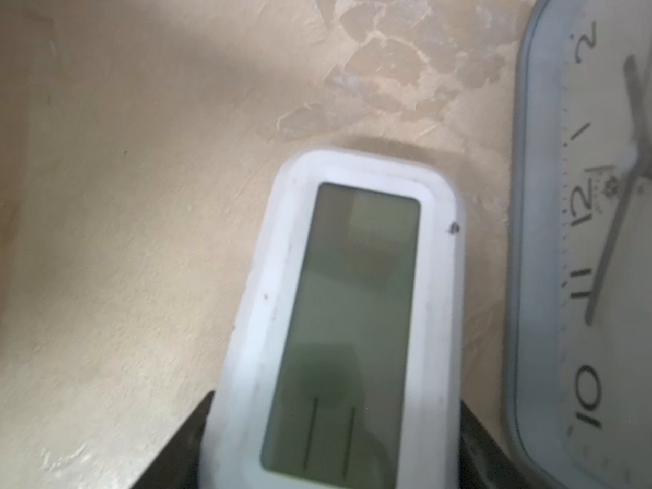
Of the spot at pixel <79, 358> and the spot at pixel <269, 328>, the one in front from the camera's view is the spot at pixel <269, 328>.
The distance between the camera and the spot at pixel <108, 486> comes out to 4.7 in.
Relative to the camera, the spot at pixel <237, 141> sits at a depth of 5.4 in.
The estimated depth of the spot at pixel <504, 468> from the camera is 2.8 in.
The spot at pixel <407, 131> has a depth from the camera of 5.2 in.
The image puts the spot at pixel <413, 37> at a depth of 5.5 in.
